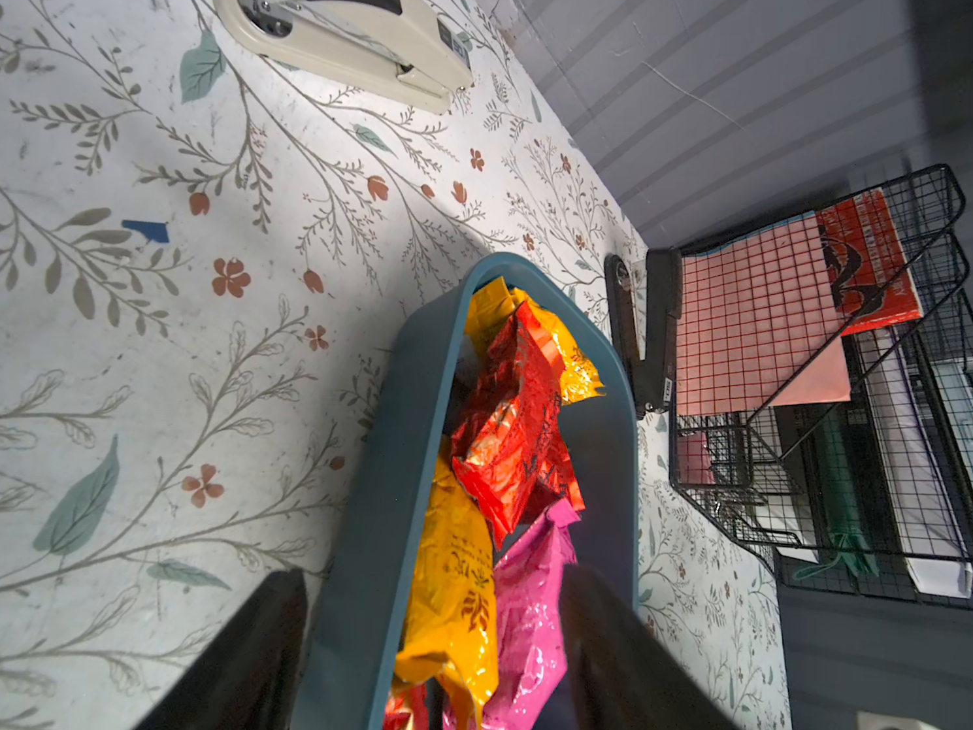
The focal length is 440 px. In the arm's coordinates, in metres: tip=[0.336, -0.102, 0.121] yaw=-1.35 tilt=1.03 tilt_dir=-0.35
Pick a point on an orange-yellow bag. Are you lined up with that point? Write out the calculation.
Orange-yellow bag: at (447, 653)
Where the gripper would land, going straight down: (244, 553)
Gap right in the image: about 0.051 m
Gap up in the image: about -0.029 m
Image right, in the arm's axes = (cos(yaw), sin(yaw)) = (cos(-1.35), sin(-1.35)) = (0.219, -0.976)
Image up, in the arm's axes = (-sin(yaw), cos(yaw)) = (0.976, 0.219)
Move = gap right * image right + gap up * image up = 0.051 * (0.219, -0.976) + (-0.029) * (0.976, 0.219) = (-0.017, -0.056) m
New position = tip + move = (0.336, -0.102) + (-0.017, -0.056) = (0.319, -0.158) m
Length of the move = sqrt((-0.017)^2 + (-0.056)^2) = 0.059 m
Lined up (within 0.02 m)? 0.059 >= 0.02, so no
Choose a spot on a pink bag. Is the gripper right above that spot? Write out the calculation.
Pink bag: at (529, 568)
Where the gripper would land, going straight down: (244, 553)
Gap right in the image: about 0.113 m
Gap up in the image: about -0.010 m
Image right, in the arm's axes = (cos(yaw), sin(yaw)) = (cos(-1.35), sin(-1.35)) = (0.219, -0.976)
Image up, in the arm's axes = (-sin(yaw), cos(yaw)) = (0.976, 0.219)
Move = gap right * image right + gap up * image up = 0.113 * (0.219, -0.976) + (-0.010) * (0.976, 0.219) = (0.015, -0.112) m
New position = tip + move = (0.336, -0.102) + (0.015, -0.112) = (0.351, -0.214) m
Length of the move = sqrt(0.015^2 + (-0.112)^2) = 0.113 m
Lined up (within 0.02 m)? 0.113 >= 0.02, so no
